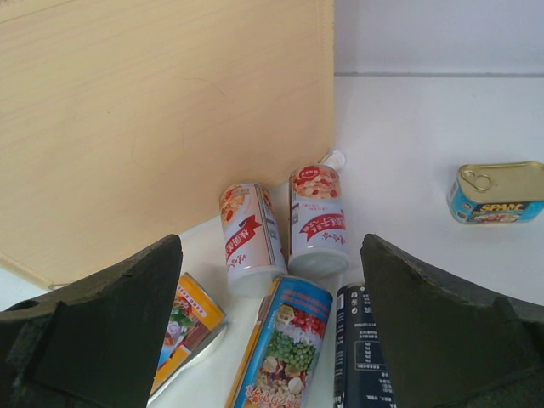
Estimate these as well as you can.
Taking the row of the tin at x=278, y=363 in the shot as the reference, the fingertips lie above it.
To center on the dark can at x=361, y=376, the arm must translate right.
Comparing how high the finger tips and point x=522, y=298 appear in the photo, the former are higher.
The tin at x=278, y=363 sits 6.8 in from the gripper's fingertips.
